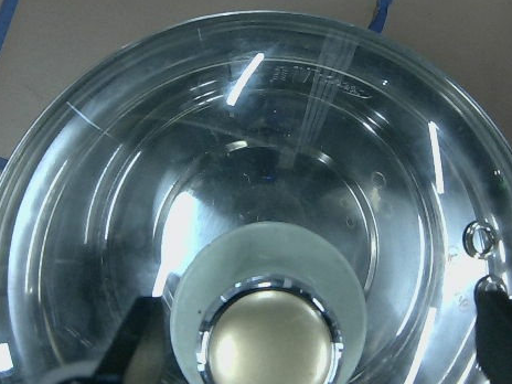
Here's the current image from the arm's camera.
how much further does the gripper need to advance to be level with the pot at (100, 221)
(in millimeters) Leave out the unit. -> 99
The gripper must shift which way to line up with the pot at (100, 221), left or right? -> left
